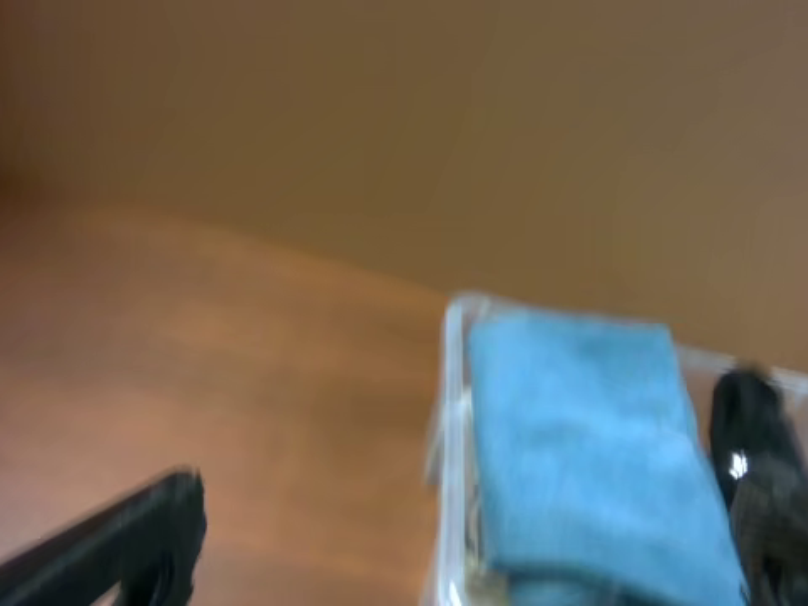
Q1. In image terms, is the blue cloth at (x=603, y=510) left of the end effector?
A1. no

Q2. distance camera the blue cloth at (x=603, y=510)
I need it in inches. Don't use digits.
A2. twelve inches

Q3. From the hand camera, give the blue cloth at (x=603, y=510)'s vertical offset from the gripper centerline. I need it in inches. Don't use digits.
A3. down: seven inches

